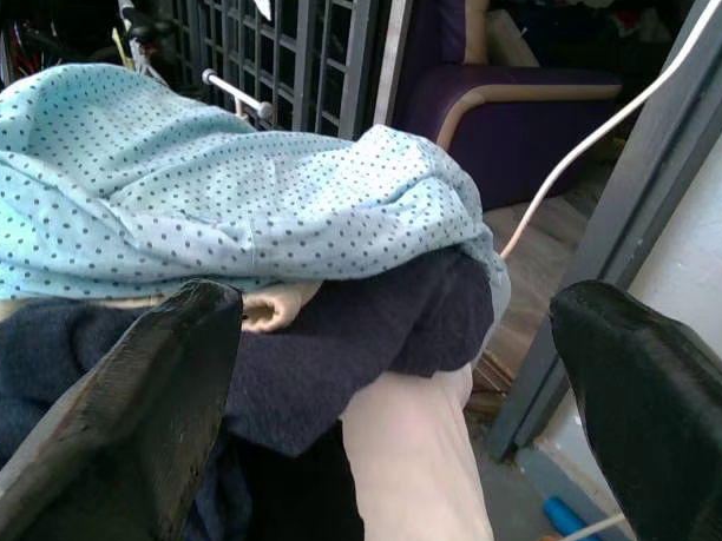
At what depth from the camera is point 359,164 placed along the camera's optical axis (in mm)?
270

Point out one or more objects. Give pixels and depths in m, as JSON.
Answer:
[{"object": "navy garment", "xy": [361, 332], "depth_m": 0.204}]

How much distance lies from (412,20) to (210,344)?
1310 mm

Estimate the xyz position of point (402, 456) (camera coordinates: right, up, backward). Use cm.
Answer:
(2.1, -9.2, -23.6)

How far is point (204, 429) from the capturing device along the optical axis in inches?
3.34

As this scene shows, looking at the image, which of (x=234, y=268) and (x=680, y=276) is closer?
(x=234, y=268)

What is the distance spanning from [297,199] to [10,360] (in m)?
0.136

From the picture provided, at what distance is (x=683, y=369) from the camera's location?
6.6 centimetres

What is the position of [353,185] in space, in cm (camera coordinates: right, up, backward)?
(-0.4, 4.4, -25.2)

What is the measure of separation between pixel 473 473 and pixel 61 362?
225mm

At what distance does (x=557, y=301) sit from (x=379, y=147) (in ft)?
0.632

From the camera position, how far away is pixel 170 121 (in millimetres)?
264

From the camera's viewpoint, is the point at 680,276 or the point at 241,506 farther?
the point at 680,276

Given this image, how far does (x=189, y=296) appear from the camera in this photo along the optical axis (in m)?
0.087

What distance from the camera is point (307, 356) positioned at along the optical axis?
17.9cm

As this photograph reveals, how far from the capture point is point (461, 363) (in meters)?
0.288

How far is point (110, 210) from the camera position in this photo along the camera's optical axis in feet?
0.552
